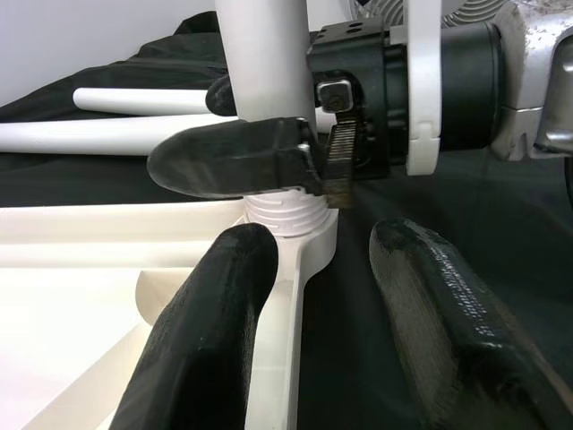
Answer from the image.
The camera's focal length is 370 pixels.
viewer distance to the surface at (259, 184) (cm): 13.0
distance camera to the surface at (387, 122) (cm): 12.9
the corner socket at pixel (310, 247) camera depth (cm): 18.6
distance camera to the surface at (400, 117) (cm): 12.8
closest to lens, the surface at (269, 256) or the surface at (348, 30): surface at (269, 256)
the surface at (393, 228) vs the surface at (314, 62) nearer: surface at (393, 228)
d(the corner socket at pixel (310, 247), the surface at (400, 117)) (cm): 8.3
